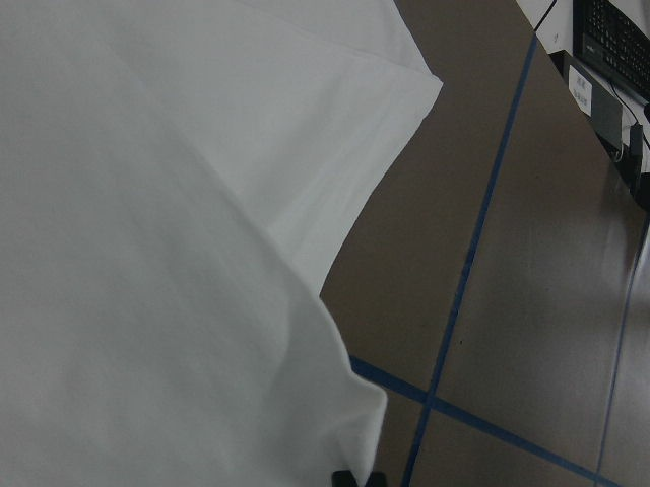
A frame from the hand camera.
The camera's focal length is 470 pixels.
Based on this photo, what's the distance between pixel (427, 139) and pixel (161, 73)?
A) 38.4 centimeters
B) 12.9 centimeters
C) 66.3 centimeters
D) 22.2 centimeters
D
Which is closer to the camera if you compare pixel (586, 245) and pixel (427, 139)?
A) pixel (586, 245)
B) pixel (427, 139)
B
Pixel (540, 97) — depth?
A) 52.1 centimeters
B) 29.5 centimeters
A
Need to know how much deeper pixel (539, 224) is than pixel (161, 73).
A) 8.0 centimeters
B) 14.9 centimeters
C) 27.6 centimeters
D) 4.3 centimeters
C
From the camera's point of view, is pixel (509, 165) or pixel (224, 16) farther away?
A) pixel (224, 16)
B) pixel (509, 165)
B
